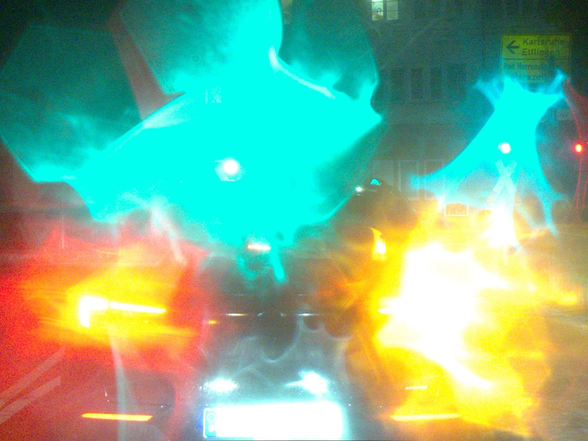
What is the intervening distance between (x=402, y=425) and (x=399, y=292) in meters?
0.51

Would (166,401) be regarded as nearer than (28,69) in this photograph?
Yes

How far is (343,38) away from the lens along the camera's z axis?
49.3 meters

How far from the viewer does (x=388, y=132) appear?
49011 millimetres

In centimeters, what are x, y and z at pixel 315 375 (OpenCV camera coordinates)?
(8, 59, 483)

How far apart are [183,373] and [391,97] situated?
147 ft

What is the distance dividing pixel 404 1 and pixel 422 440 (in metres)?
45.4

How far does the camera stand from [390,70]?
4903 centimetres

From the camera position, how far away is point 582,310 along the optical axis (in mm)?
15374

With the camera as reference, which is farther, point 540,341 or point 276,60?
point 276,60

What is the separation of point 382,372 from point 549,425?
3410mm

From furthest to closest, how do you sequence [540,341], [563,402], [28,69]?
1. [28,69]
2. [540,341]
3. [563,402]

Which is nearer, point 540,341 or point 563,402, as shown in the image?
point 563,402

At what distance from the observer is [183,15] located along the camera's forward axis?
50446mm

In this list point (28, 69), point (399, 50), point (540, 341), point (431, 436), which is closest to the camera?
point (431, 436)

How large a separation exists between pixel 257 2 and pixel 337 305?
46.0 m

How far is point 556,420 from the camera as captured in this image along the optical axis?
800 centimetres

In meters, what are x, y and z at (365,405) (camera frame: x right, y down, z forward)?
(0.28, 0.71, 4.85)

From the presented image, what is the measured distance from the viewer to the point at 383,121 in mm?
48958

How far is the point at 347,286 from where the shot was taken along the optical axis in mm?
4911

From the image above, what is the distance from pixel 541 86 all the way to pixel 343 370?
22.4 metres

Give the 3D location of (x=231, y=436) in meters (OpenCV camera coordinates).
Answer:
(-0.24, 0.81, 4.77)

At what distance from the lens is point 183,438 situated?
4.78 m
